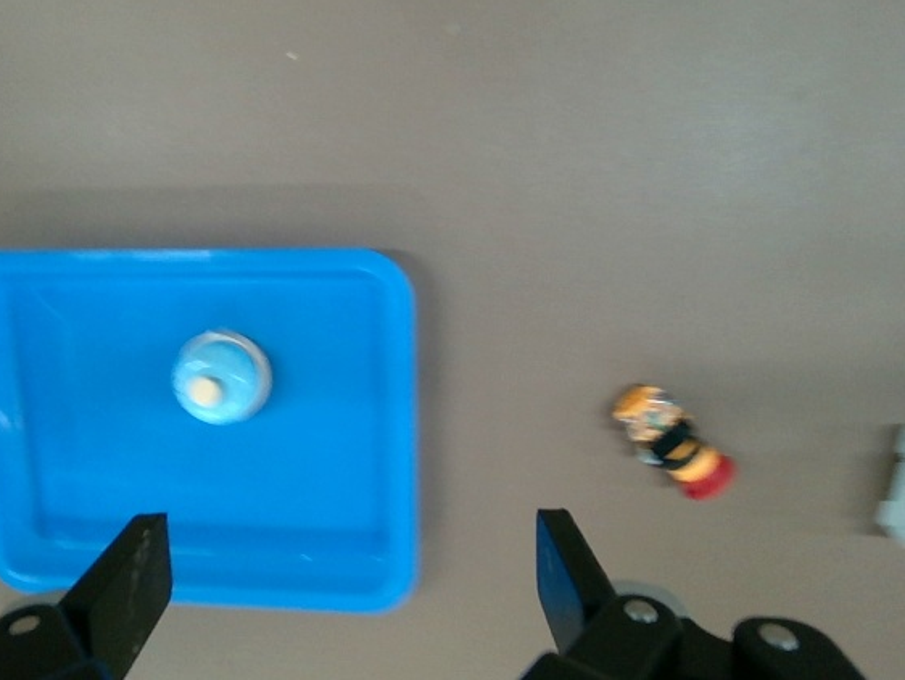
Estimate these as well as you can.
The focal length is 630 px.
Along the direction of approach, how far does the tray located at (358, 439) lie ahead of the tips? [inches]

about 11.2 inches

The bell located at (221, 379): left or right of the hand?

left

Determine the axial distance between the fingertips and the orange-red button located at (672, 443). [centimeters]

about 23.2 centimeters

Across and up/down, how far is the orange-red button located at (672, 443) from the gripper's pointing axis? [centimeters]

19.4 centimeters right and 6.4 centimeters down

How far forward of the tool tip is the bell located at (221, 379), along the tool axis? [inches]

about 10.0 inches

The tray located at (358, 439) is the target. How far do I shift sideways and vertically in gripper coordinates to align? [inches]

0.5 inches left and 3.1 inches down

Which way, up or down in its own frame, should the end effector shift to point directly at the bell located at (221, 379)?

down

